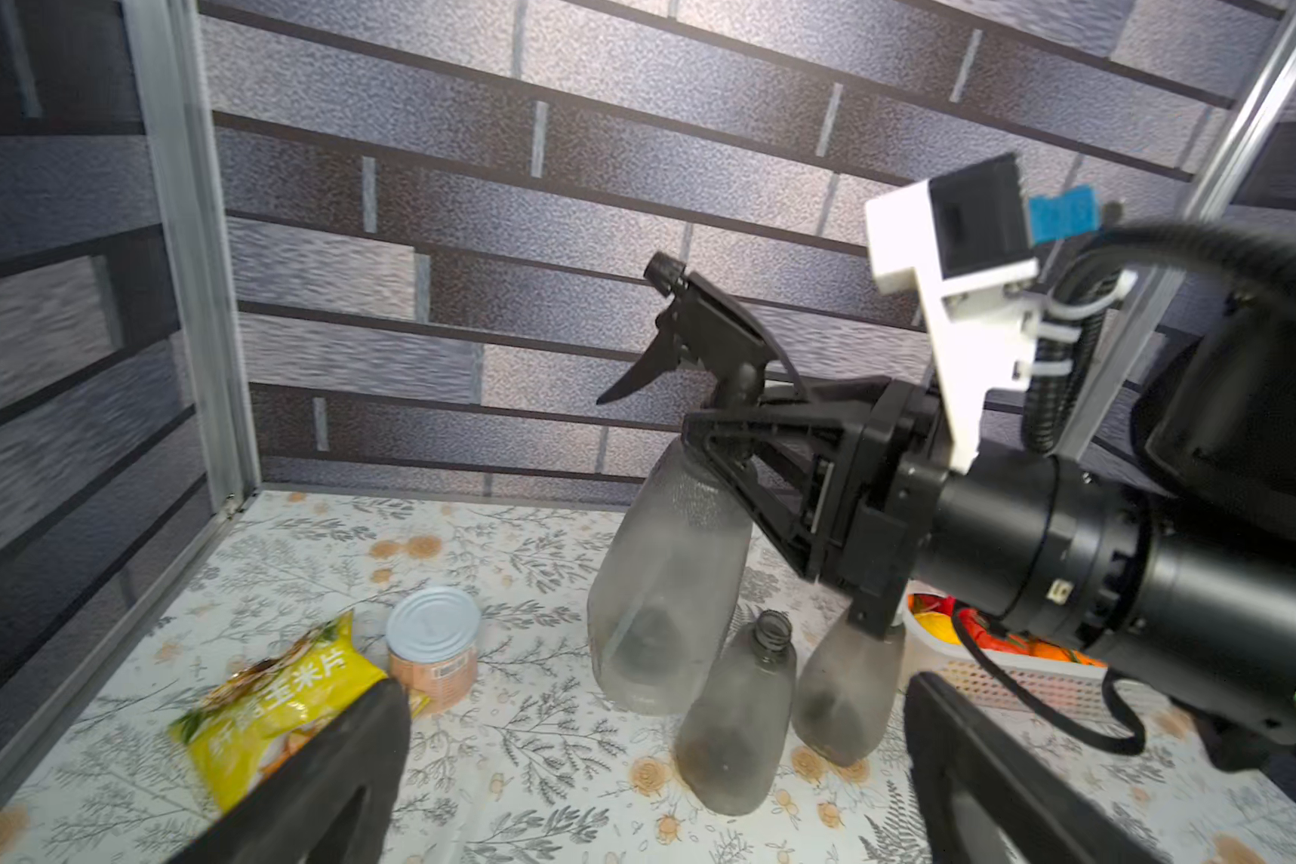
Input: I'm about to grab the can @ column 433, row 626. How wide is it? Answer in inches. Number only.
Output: 2.6
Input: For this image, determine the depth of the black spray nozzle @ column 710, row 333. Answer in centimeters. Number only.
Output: 21.4
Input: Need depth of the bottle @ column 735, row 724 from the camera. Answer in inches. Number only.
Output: 14.6
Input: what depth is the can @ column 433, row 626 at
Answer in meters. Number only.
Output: 0.424
